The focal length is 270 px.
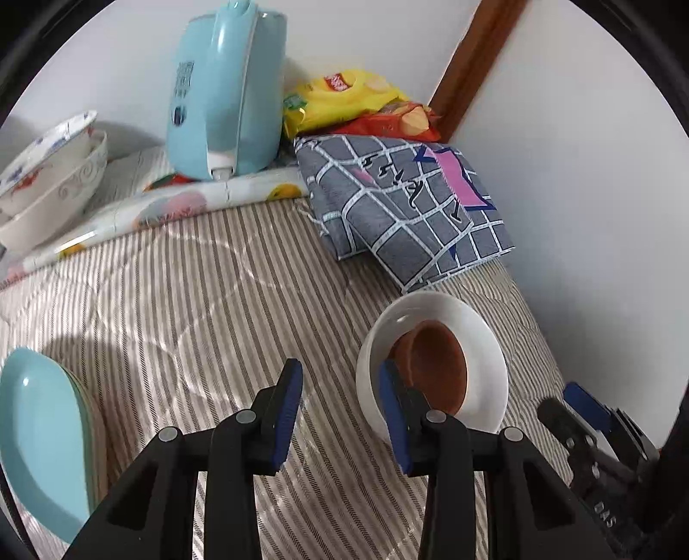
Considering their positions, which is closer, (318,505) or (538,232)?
(318,505)

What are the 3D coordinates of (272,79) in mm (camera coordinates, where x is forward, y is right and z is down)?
(198, -71, -230)

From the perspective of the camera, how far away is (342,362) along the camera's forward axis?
0.678 ft

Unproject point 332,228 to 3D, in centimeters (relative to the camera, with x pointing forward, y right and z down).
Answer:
(24.3, -0.7, -6.7)

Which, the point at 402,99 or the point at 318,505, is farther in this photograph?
the point at 402,99

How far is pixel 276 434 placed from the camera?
70mm

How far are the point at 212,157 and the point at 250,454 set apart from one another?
26.8 cm

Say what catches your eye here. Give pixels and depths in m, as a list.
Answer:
- snack bags (345,95): 0.277 m
- kettle (225,89): 0.134 m

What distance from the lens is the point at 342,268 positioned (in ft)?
0.827

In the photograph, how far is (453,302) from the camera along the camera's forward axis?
193mm

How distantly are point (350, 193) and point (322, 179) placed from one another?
0.032m

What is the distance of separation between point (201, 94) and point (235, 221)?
0.140 meters

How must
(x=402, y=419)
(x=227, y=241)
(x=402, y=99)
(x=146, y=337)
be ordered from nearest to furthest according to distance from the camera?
(x=402, y=419) → (x=146, y=337) → (x=227, y=241) → (x=402, y=99)

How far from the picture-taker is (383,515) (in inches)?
5.92

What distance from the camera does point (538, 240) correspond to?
0.374m

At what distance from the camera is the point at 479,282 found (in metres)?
0.305

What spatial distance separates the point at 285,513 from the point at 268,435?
0.129 meters

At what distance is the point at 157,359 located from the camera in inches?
6.45
